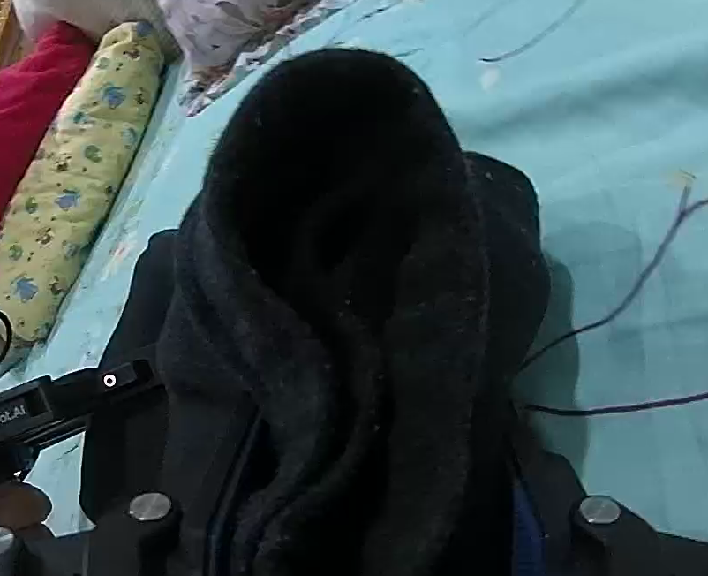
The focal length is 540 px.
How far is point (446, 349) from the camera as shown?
8.7 cm

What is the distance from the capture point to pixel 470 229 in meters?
0.089

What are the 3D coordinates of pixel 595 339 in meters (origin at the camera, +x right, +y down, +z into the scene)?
(0.059, 0.013, 0.124)

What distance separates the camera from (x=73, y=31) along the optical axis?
73.0 cm

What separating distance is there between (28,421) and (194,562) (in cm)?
14.8

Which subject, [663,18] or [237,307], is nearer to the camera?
[237,307]

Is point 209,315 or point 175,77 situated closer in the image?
point 209,315

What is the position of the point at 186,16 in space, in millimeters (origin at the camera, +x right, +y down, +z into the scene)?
(-192, -305, 540)

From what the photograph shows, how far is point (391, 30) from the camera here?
0.343 m

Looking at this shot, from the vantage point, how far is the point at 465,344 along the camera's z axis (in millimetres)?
86

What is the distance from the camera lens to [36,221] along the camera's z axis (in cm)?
65.6

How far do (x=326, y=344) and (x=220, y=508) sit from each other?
3.3 cm

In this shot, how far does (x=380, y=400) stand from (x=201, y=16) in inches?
22.27

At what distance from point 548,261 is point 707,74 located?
0.077m

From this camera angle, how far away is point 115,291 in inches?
20.03

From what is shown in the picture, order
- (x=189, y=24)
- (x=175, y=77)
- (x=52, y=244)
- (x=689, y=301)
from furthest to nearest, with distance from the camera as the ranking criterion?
(x=175, y=77), (x=52, y=244), (x=189, y=24), (x=689, y=301)

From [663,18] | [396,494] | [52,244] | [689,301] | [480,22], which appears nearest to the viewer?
[396,494]

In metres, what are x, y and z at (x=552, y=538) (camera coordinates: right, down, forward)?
(0.030, 0.039, 0.073)

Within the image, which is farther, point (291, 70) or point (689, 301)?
point (689, 301)

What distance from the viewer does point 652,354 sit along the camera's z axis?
0.361 ft

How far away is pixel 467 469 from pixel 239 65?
533 mm

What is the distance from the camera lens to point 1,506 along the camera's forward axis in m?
0.201

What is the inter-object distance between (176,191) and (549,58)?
0.402 metres
